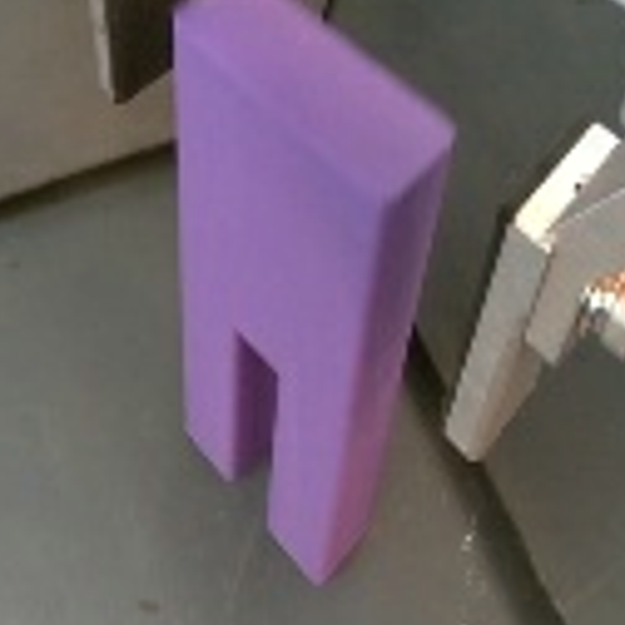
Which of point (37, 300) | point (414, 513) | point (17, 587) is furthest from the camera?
point (37, 300)

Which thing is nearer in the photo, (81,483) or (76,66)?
(81,483)

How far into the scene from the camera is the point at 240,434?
20.2 centimetres

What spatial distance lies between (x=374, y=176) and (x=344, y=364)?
3.2 cm

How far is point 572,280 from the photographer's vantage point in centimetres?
11.4

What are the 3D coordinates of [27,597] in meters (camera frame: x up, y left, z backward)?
(-0.054, 0.072, -0.189)

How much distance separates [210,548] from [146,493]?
0.071ft

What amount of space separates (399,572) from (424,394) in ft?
0.152

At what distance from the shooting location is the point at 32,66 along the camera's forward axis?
0.248 m

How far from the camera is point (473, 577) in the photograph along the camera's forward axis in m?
0.206

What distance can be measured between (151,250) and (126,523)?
0.077 meters

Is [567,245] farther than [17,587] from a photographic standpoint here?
No

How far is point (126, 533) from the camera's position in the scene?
0.659 feet

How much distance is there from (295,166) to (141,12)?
47 mm

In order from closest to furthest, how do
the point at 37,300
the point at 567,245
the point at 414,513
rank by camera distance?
the point at 567,245, the point at 414,513, the point at 37,300

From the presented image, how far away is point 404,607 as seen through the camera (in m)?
0.199

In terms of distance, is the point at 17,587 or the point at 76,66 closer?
the point at 17,587

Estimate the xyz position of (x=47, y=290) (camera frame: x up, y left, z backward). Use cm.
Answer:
(0.5, 8.4, -24.0)

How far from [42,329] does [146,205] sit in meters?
0.051

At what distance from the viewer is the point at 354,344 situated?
0.475 ft

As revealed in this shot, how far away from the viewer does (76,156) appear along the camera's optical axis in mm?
256

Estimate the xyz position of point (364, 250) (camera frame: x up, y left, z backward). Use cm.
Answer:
(0.8, -0.8, -13.3)

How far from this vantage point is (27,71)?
0.247m
